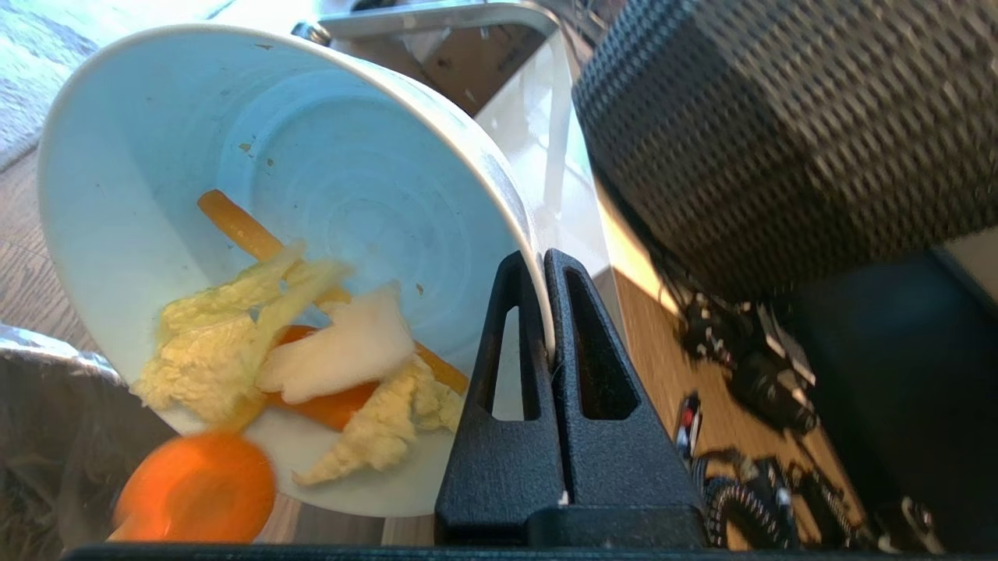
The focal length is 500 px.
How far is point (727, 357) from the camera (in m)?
0.456
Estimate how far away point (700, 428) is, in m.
0.342
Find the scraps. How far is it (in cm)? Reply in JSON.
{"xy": [312, 359], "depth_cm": 15.1}
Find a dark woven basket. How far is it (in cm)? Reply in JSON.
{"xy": [787, 117], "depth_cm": 37.7}
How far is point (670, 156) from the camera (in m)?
0.434
